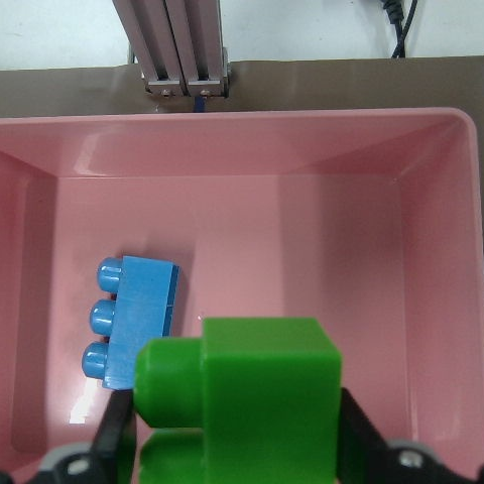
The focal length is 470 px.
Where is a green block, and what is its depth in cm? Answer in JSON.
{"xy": [255, 383], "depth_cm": 12.7}
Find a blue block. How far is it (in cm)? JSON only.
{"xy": [136, 318], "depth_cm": 33.5}
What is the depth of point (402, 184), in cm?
35.6
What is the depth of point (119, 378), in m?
0.331
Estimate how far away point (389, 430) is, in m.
0.342
